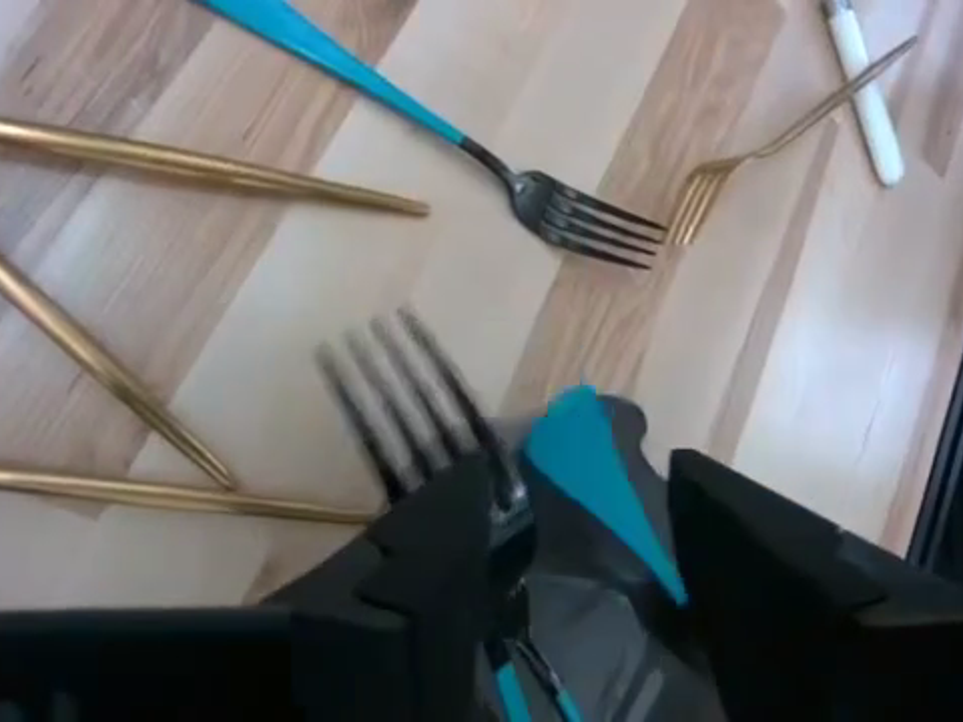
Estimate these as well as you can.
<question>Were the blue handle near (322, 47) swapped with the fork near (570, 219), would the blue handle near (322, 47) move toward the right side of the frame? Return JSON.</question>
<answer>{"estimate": "yes"}</answer>
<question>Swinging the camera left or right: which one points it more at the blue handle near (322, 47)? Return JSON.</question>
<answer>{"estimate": "left"}</answer>
